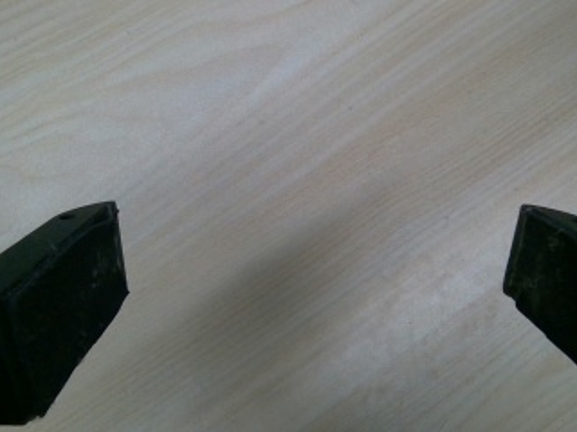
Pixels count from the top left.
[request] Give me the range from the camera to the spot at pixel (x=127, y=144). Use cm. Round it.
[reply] Roughly 16 cm
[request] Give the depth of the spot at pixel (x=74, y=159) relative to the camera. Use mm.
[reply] Roughly 160 mm
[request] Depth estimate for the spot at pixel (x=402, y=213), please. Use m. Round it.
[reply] Roughly 0.17 m
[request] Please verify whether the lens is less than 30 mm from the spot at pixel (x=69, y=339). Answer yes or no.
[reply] No
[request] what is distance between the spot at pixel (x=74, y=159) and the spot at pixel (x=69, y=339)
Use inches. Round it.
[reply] Roughly 4 in
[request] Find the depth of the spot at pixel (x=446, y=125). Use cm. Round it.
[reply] Roughly 17 cm
